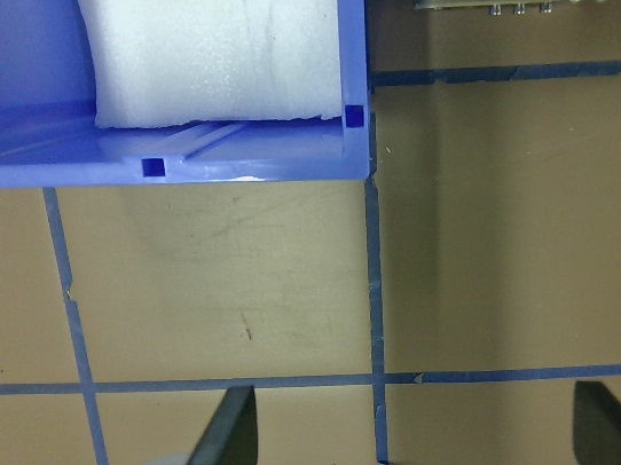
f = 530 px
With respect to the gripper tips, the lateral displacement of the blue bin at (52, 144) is 195 mm left.
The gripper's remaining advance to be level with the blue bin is 151 mm.
